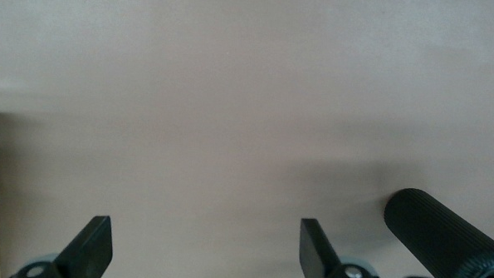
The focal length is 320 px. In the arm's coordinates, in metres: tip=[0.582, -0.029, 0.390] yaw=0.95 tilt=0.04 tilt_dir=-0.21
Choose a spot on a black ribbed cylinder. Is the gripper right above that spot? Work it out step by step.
Black ribbed cylinder: at (456, 252)
Spot straight below the gripper: (218, 109)
Gap right in the image ~ 0.320 m
Gap up in the image ~ -0.176 m
Image right, in the arm's axes = (cos(yaw), sin(yaw)) = (cos(0.95), sin(0.95)) = (0.582, 0.813)
Image up, in the arm's axes = (-sin(yaw), cos(yaw)) = (-0.813, 0.582)
Move = gap right * image right + gap up * image up = 0.320 * (0.582, 0.813) + (-0.176) * (-0.813, 0.582) = (0.329, 0.158) m
Target = tip + move = (0.582, -0.029) + (0.329, 0.158) = (0.911, 0.129) m
Distance to move = sqrt(0.329**2 + 0.158**2) = 0.365 m
Lined up (within 0.02 m)? 0.365 >= 0.02, so no
